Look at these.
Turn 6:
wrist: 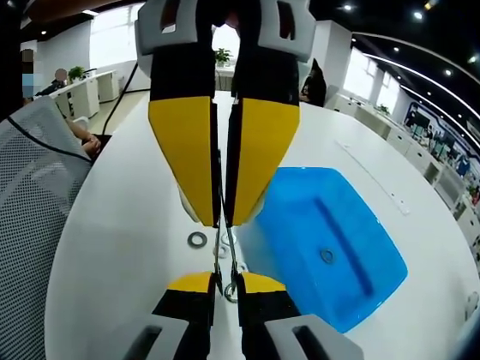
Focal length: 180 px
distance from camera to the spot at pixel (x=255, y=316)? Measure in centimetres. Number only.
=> 5.9
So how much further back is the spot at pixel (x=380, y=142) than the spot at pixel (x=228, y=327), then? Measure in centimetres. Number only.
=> 55.1
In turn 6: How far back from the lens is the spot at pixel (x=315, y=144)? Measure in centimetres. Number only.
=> 41.5
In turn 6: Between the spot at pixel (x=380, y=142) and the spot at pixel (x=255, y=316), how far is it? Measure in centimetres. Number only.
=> 92.1
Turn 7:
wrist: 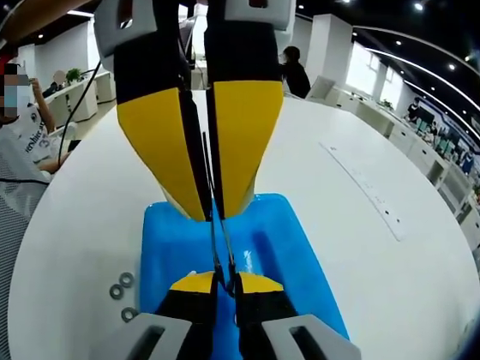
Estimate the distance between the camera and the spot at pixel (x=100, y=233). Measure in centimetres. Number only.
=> 15.2
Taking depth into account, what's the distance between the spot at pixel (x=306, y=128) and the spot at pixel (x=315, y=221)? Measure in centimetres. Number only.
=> 32.9
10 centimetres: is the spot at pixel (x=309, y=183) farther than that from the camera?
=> Yes.
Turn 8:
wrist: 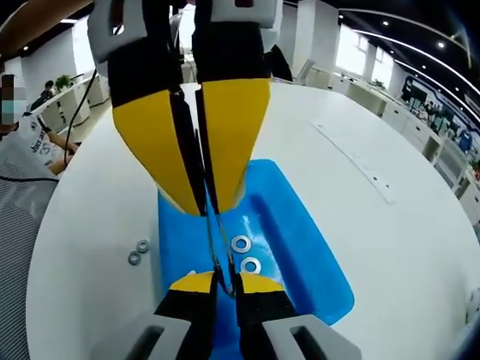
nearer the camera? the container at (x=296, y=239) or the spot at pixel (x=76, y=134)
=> container at (x=296, y=239)
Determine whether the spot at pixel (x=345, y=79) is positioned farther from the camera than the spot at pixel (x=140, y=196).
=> Yes.
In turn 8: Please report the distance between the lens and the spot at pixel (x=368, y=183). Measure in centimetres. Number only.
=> 26.9
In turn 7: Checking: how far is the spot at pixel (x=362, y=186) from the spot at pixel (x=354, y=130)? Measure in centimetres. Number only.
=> 40.9
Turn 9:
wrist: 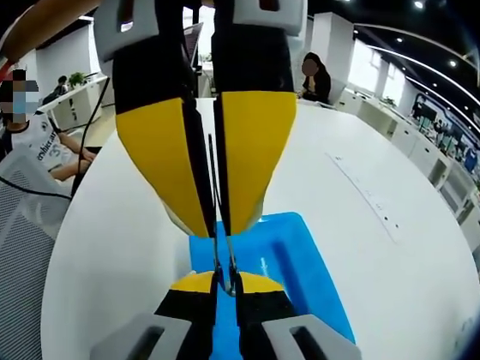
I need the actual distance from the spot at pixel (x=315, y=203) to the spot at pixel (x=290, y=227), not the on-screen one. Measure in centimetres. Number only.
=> 11.4
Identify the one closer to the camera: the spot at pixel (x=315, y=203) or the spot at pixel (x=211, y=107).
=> spot at pixel (x=315, y=203)
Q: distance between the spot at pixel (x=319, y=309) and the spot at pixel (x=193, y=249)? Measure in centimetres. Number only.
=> 14.0
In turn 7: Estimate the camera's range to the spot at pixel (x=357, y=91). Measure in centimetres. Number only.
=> 362.1
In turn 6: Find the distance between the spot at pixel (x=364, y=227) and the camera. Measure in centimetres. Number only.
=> 16.7
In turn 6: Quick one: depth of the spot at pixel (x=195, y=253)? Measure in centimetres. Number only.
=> 15.6
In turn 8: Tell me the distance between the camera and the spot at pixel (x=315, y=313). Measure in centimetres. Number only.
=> 11.2
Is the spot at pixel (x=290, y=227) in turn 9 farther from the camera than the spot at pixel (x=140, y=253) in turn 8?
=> Yes.
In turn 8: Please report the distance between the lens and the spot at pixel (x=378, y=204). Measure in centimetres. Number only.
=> 23.3
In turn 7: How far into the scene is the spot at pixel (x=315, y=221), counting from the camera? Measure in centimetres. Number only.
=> 21.4
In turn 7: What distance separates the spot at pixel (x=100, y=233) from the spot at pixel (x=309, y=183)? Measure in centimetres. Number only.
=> 29.7
